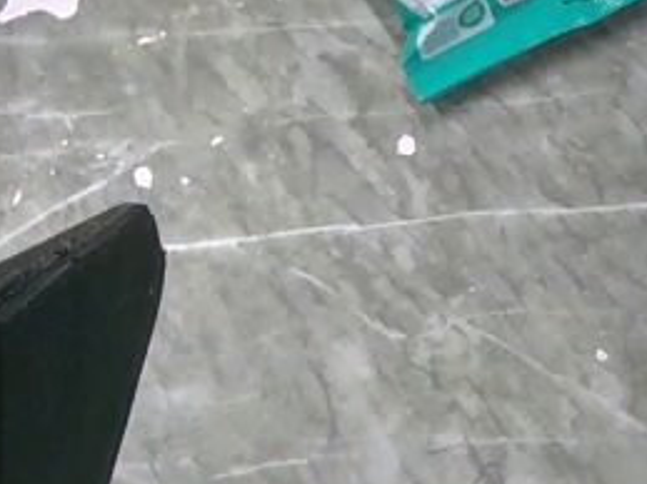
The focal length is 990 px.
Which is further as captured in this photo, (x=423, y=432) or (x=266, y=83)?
(x=266, y=83)

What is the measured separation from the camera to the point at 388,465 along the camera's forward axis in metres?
0.332

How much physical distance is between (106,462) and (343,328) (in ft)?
0.678

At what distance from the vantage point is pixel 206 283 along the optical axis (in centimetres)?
35.5

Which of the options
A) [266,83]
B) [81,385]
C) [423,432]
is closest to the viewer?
[81,385]

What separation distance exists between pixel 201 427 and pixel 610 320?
141mm

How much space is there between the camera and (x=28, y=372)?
0.113 meters

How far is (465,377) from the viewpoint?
13.02 inches

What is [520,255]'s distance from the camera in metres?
0.332

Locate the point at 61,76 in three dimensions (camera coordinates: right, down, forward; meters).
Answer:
(-0.096, -0.062, 0.379)

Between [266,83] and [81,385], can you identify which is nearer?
[81,385]

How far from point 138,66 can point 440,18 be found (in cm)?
11.7

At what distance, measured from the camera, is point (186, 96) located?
367 mm

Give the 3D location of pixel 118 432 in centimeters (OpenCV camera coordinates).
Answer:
(-2.7, 2.5, 14.2)

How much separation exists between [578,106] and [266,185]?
0.114 m

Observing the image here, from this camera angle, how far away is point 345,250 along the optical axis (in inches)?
13.62

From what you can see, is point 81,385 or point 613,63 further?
point 613,63

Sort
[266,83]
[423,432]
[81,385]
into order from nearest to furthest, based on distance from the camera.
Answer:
[81,385], [423,432], [266,83]

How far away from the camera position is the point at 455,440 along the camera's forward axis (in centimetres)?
32.9

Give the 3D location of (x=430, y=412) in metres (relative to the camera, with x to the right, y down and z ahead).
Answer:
(0.036, 0.056, 0.332)

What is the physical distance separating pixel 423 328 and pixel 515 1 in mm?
117

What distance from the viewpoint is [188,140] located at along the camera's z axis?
1.196 feet

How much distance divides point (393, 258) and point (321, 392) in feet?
0.165
